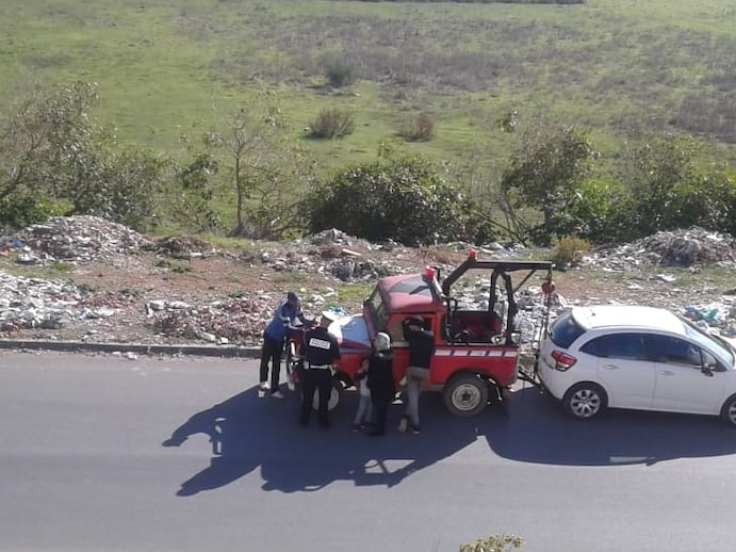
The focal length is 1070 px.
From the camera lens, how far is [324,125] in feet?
138

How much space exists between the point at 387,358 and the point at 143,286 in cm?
663

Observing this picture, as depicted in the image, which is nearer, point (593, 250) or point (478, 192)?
point (593, 250)

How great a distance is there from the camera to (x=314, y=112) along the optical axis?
153ft

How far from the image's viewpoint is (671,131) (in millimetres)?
45813

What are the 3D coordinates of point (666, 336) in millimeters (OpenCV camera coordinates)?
(3589, 722, 13087)

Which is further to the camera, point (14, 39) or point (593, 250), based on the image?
point (14, 39)

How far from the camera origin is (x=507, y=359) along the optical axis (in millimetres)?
12991

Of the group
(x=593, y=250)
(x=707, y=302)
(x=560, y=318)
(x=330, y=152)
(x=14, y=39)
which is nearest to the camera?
(x=560, y=318)

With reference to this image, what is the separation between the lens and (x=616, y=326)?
43.1 feet

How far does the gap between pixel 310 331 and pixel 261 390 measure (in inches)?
59.1

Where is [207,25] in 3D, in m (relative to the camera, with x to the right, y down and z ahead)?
(-10.66, -16.63, 70.24)

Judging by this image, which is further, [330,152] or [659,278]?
[330,152]

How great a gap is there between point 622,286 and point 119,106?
102 ft

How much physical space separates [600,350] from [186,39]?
180 feet

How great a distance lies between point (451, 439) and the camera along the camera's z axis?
12616 millimetres

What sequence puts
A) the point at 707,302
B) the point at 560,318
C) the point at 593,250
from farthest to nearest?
the point at 593,250 → the point at 707,302 → the point at 560,318

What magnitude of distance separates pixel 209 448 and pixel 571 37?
64810 millimetres

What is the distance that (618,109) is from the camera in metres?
50.4

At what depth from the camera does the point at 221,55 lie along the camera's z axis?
5915cm

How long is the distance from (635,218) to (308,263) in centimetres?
815

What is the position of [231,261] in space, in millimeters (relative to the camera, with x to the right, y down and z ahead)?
(-2479, -262, 19382)

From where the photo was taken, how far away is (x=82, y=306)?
16317 millimetres
